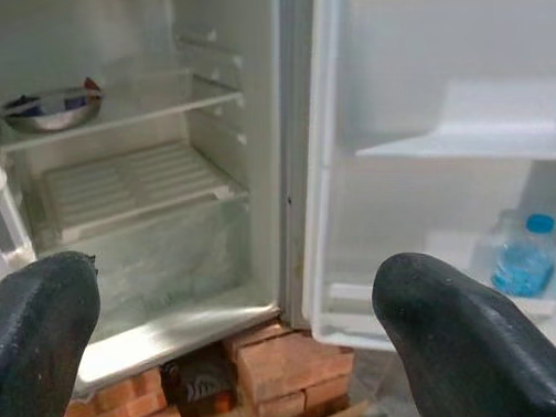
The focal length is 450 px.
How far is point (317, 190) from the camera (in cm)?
61.2
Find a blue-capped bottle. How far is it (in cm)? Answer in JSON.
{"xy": [520, 259], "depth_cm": 63.1}
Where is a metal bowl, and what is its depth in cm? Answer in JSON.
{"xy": [52, 106], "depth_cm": 64.1}
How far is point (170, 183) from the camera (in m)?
0.82
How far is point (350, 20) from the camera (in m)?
0.49
